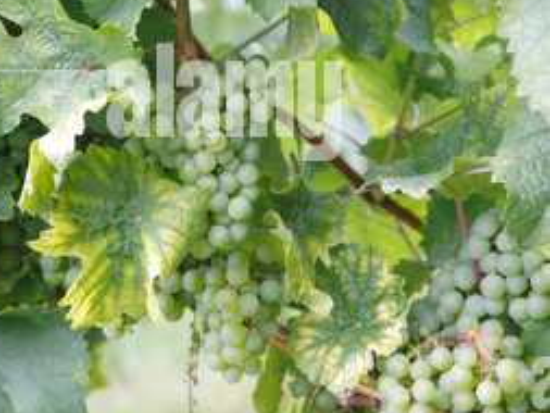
<question>How far is the spot at (x=309, y=88) from where the picture was taken?</question>
<answer>94.7 cm.</answer>
<question>Distance between the yellowing leaf at (x=120, y=233) and the green grape cluster at (x=229, y=235) please</question>
<answer>5.1 cm.</answer>
<question>Estimate the camera's range to the green grape cluster at (x=229, y=235).</question>
<answer>72.9 cm.</answer>
